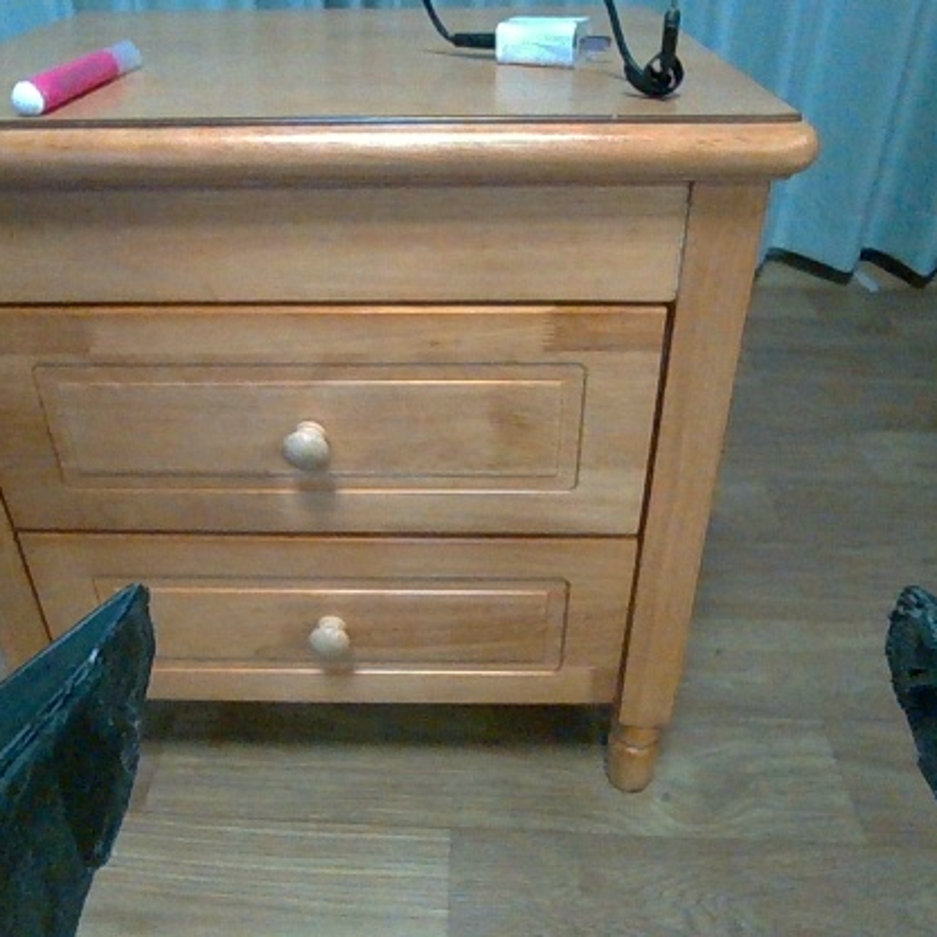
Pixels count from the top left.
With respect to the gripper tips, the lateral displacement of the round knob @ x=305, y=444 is 2.9 in to the left.
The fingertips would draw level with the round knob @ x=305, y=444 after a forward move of 12.7 in.
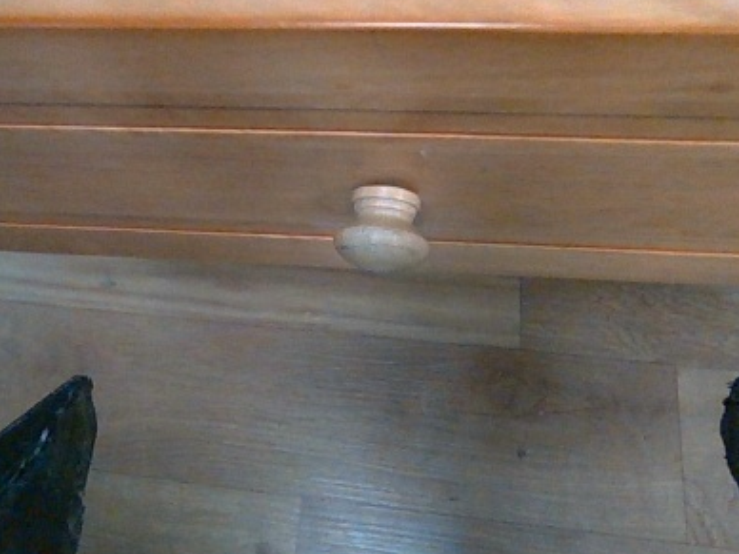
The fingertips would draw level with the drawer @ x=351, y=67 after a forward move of 2.8 in.
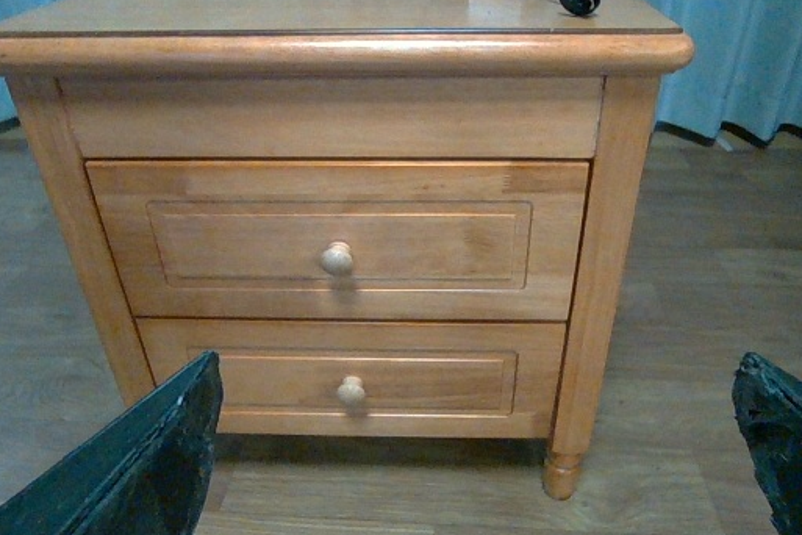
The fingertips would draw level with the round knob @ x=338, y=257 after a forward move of 12.6 in.
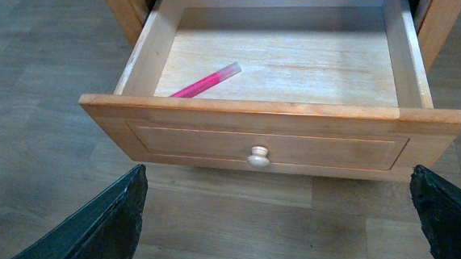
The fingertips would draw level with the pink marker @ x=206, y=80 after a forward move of 12.8 in.
